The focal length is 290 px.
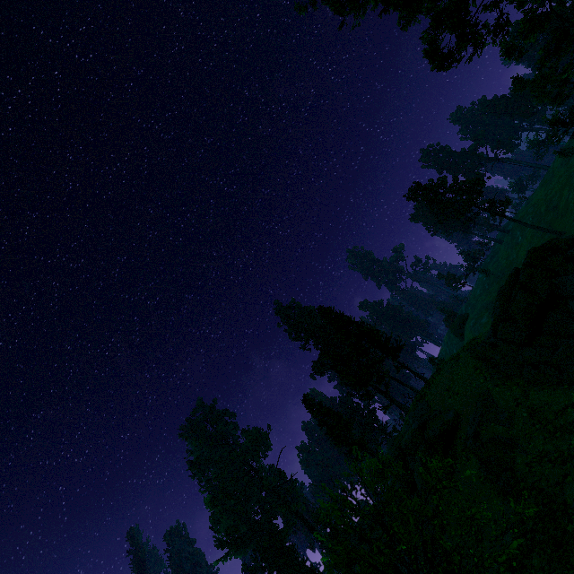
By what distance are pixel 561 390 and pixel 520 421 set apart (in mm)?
3306

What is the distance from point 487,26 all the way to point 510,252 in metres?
56.6

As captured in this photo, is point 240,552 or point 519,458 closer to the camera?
point 519,458

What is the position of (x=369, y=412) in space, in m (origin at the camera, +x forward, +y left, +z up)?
(71.19, -20.36, -31.03)

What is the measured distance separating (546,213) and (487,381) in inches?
1872

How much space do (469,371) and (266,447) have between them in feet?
206

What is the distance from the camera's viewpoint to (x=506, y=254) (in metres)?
64.0

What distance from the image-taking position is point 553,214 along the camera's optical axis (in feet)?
162

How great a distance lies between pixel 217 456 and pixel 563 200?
8834 cm

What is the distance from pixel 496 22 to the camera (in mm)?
21422

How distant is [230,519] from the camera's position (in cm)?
6450

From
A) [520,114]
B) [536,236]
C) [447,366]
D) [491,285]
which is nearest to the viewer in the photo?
[447,366]

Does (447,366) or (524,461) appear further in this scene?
(447,366)

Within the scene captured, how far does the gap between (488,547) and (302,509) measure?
6625 centimetres

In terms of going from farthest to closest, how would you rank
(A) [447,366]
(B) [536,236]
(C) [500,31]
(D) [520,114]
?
(D) [520,114] > (B) [536,236] > (A) [447,366] > (C) [500,31]

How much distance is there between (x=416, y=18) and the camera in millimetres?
24062

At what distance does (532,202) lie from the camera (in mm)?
61031

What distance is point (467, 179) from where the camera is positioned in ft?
156

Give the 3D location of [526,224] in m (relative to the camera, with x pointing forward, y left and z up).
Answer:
(44.56, -37.11, 9.68)

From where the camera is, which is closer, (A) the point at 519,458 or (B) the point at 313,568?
(A) the point at 519,458

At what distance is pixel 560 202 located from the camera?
48.3 meters

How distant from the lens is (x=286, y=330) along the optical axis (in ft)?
232

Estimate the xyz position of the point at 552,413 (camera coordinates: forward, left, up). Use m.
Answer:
(17.73, -16.38, -7.84)
